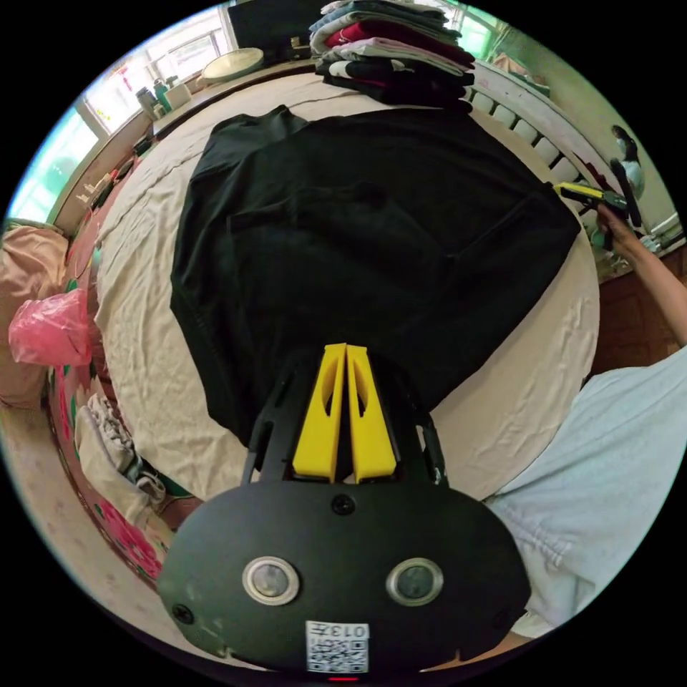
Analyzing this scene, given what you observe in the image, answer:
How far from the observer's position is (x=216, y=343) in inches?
6.29

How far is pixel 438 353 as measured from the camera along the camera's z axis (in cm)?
16.1

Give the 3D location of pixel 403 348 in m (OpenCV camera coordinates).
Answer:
(0.049, 0.000, 0.163)

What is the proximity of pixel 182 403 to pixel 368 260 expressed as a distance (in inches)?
9.32

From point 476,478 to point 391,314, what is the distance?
0.199 meters

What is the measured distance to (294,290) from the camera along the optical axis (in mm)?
169

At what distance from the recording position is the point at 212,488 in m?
0.158

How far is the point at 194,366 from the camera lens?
170 mm

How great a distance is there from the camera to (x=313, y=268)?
171 millimetres

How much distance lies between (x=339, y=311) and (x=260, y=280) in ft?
0.262

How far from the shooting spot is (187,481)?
157mm

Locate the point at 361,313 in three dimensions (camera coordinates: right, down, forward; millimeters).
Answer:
(14, -30, 167)

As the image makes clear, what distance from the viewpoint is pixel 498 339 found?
0.531 ft

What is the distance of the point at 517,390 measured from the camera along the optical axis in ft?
0.564

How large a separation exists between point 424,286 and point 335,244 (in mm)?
90

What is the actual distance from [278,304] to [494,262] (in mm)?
233

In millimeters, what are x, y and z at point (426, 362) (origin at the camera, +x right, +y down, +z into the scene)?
(68, 11, 160)

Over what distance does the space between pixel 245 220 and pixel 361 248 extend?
130 millimetres
